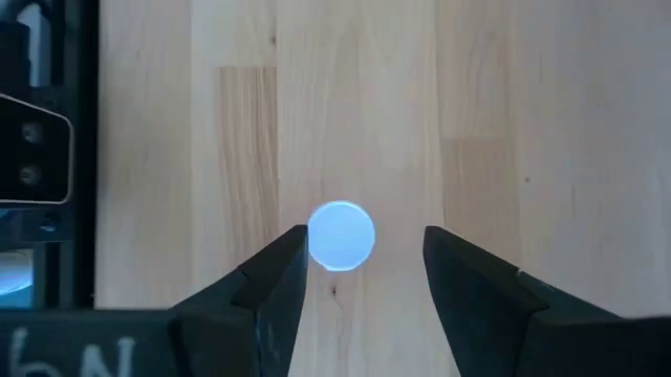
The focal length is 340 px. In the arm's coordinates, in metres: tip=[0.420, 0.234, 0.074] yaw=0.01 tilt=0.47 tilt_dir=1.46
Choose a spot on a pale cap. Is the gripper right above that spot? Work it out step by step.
Pale cap: pixel (341, 236)
Spot straight below the gripper: (358, 241)
Offset right in the picture ≈ -0.007 m
Offset up in the picture ≈ 0.002 m
Picture right, in the arm's axes = (cos(yaw), sin(yaw)) = (cos(0.01), sin(0.01)) = (1.000, 0.010)
Picture up, in the arm's axes = (-sin(yaw), cos(yaw)) = (-0.010, 1.000)
Move = offset right × picture right + offset up × picture up = -0.007 × (1.000, 0.010) + 0.002 × (-0.010, 1.000) = (-0.007, 0.002) m
Target = tip + move = (0.420, 0.234) + (-0.007, 0.002) = (0.413, 0.236) m
Distance to move = √((-0.007)² + 0.002²) = 0.007 m
Lined up (within 0.02 m)? 0.007 < 0.02, so yes
